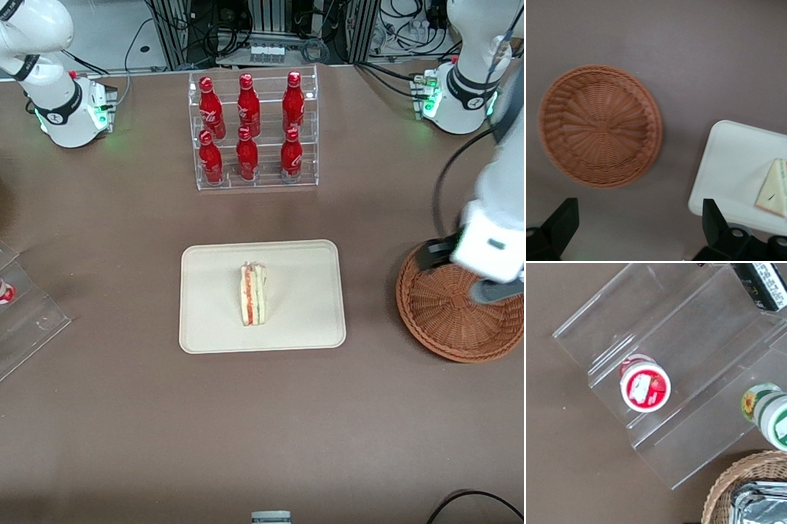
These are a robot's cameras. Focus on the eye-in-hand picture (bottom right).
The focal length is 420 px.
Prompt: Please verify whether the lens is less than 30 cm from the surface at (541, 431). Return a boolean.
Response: False

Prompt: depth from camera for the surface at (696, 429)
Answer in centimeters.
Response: Somewhere near 61.4 cm.

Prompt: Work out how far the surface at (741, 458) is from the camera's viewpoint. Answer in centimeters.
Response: Roughly 67.7 cm from the viewpoint.

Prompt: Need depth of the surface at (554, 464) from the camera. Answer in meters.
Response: 0.640 m.

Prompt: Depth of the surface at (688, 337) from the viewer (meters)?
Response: About 0.609 m.

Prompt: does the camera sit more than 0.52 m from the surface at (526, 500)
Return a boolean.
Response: True

